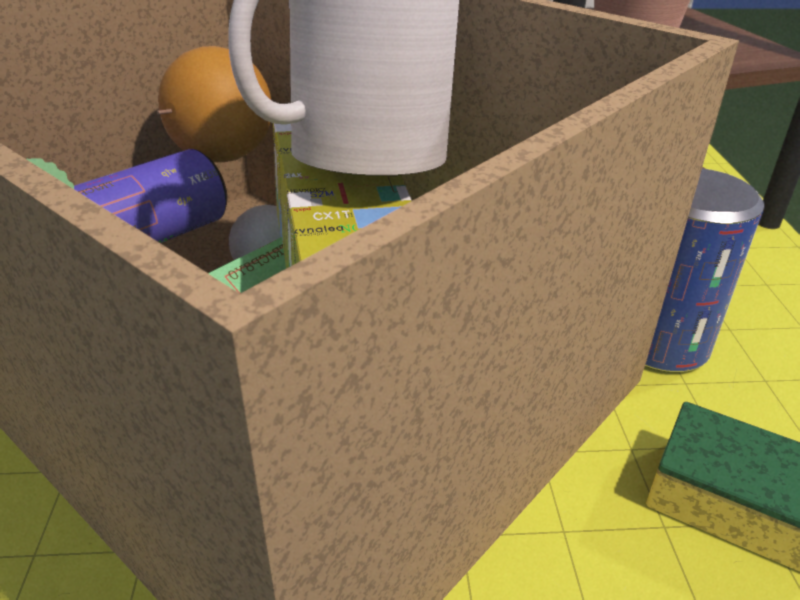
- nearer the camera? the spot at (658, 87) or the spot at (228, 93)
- the spot at (658, 87)
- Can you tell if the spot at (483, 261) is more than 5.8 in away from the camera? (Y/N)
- Y
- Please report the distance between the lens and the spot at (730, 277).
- 17.0 in
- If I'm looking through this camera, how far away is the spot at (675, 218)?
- 14.9 in
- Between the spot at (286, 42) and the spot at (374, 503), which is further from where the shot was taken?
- the spot at (286, 42)
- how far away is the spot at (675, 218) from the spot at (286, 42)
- 12.7 in
